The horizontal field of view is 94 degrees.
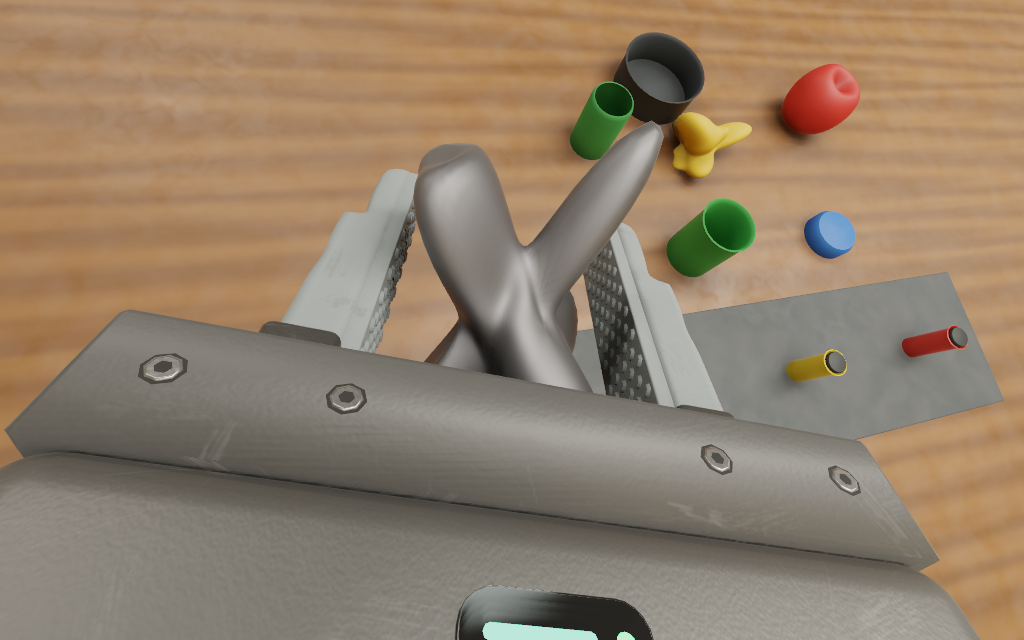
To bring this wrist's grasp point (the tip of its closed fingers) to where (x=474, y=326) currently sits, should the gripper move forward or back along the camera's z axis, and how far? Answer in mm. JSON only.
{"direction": "back", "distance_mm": 49}

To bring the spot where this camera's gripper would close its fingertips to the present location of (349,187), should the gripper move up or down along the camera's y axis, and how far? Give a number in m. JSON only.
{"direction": "up", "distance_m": 0.129}

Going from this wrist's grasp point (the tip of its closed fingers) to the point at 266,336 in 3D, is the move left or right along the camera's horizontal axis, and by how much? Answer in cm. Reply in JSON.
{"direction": "left", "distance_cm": 3.1}

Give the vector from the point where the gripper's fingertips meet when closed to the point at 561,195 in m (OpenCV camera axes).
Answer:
(0.067, -0.134, 0.485)

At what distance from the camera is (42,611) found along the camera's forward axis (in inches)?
1.45

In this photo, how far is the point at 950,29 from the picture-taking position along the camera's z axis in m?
0.92

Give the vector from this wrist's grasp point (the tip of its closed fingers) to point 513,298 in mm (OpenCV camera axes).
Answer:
(2, 25, -49)

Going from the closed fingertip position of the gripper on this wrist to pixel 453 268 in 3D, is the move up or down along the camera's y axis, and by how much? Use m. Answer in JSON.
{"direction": "down", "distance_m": 0.019}

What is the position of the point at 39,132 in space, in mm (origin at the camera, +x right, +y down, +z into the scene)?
(-509, -202, 520)

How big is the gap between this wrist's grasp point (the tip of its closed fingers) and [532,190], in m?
0.50

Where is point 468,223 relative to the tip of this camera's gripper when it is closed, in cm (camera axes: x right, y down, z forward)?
(-0.7, 1.1, -5.8)

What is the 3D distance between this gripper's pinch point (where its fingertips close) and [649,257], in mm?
523

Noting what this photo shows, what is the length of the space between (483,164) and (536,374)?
43 millimetres

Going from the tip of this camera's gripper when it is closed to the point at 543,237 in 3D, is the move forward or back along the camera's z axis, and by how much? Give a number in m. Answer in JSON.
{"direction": "back", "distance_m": 0.047}

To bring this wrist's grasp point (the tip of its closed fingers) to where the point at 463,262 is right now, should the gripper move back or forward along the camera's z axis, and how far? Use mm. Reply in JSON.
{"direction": "back", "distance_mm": 57}

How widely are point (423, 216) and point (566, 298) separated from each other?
0.190ft

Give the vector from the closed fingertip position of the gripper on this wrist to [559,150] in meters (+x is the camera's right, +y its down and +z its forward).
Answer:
(0.066, -0.200, 0.504)

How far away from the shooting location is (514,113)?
65.5 cm

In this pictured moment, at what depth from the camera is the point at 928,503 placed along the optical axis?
0.62 meters

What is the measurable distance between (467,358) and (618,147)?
54mm
